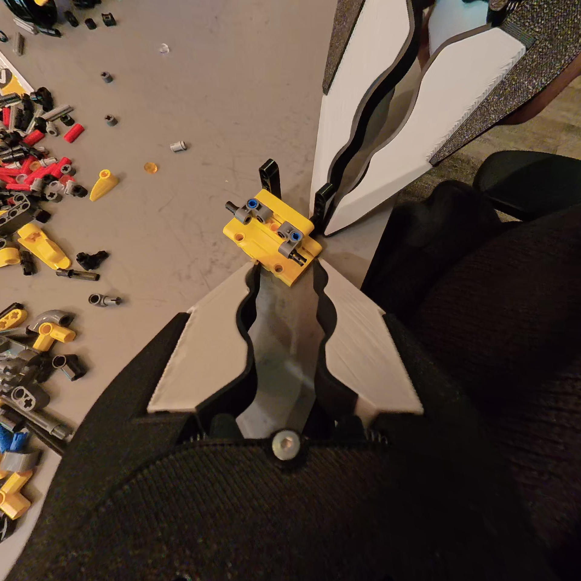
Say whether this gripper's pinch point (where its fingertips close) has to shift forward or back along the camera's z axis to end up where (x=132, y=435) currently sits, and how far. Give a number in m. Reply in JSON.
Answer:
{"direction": "back", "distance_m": 0.095}

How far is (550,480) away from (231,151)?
243 millimetres

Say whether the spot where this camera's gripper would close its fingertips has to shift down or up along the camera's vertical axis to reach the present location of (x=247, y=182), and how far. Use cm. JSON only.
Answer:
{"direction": "up", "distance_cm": 6.1}

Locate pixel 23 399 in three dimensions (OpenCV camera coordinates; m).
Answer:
(-0.141, 0.058, 0.128)

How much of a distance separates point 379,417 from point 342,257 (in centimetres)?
10.7

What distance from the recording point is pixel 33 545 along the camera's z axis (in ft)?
0.138

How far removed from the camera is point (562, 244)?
14.9 centimetres

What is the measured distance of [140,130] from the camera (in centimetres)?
18.3

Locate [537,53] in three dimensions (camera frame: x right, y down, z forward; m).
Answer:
(0.083, -0.079, 0.081)

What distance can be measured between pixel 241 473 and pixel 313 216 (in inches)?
5.18

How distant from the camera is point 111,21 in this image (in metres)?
0.209

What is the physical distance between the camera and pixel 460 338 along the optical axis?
145 millimetres

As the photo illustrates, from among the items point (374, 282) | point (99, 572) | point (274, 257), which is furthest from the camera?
point (374, 282)

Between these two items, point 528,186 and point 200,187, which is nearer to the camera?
point 200,187

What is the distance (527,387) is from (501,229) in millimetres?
192

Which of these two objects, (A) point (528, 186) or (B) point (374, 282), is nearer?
(B) point (374, 282)

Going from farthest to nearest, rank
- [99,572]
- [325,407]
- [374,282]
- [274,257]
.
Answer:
[374,282] > [274,257] > [325,407] > [99,572]

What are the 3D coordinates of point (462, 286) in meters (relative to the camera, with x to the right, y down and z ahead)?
(0.117, -0.003, 0.166)

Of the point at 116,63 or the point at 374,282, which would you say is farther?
the point at 116,63

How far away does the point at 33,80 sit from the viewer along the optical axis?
19.8cm

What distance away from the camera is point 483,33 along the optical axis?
0.282ft

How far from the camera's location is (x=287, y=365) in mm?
139

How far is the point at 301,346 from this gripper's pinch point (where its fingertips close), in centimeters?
4.9

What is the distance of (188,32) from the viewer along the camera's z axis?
20.9 cm

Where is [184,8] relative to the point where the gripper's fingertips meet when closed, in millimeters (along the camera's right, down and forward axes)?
(-95, -237, 65)

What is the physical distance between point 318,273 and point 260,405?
0.079 meters

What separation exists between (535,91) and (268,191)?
0.369 feet
